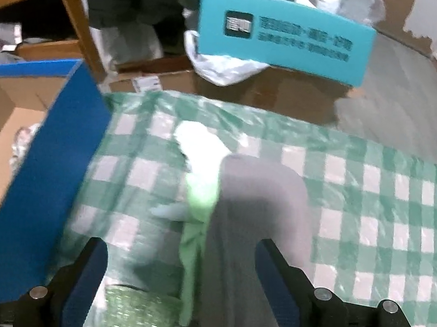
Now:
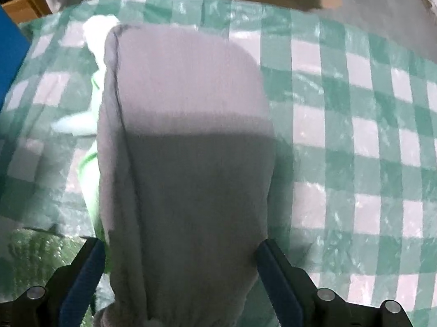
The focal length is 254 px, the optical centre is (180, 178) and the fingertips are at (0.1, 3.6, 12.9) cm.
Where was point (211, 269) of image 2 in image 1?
[271, 318]
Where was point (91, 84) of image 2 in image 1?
[177, 176]
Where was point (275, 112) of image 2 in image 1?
[309, 214]
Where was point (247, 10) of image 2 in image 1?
[297, 127]
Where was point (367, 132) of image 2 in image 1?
[370, 227]
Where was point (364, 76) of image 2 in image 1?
[375, 183]
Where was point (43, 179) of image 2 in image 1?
[137, 249]
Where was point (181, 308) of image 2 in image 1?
out of view
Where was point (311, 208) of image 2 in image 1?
[325, 281]
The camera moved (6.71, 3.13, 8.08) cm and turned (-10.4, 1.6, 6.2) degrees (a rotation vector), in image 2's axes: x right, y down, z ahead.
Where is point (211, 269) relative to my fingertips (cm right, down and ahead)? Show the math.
Match in image 1: (271, 318)
Lens distortion: too large to triangulate
Depth by eye ≈ 11.4 cm
Right of the camera ≈ 1.5 cm
Down from the camera ≈ 4.3 cm
Offset = (right, down, depth) - fingertips = (1.5, 4.3, 11.4) - (0.1, 3.6, 12.9) = (1.4, 0.7, -1.5) cm
Would closing now pinch that exact spot? yes
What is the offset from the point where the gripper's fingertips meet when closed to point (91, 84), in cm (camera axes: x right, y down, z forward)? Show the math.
Match in image 1: (177, 176)
Lens distortion: too large to triangulate
Depth by eye ≈ 20.8 cm
Right of the camera ≈ -8.0 cm
Down from the camera ≈ -8.4 cm
Offset = (right, down, depth) - fingertips = (-8.0, -8.4, 20.8) - (0.1, 3.6, 12.9) = (-8.1, -12.0, 7.9) cm
Would closing now pinch that exact spot? no
